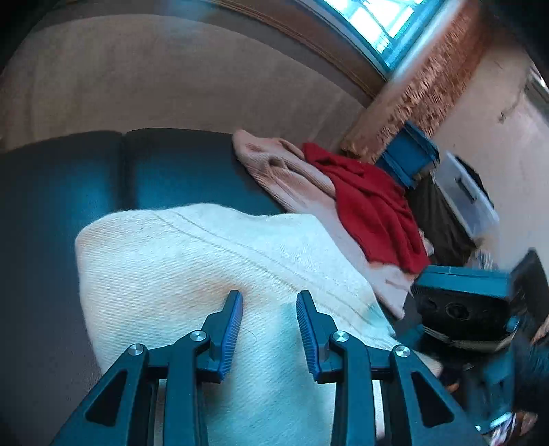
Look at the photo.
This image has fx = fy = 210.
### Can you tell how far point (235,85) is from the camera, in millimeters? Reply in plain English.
Depth: 501 mm.

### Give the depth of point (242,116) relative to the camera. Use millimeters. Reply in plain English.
Its depth is about 605 mm.

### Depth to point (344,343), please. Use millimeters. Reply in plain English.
Roughly 76 mm from the viewpoint.

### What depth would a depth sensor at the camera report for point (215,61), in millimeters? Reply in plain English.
411 mm, roughly.

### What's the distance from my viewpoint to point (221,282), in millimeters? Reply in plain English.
It's 140 mm away.

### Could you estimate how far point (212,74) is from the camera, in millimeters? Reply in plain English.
441 mm, roughly.

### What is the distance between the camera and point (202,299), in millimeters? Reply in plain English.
About 127 mm from the camera.

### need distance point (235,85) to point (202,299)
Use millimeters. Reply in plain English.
Around 611 mm, point to point.

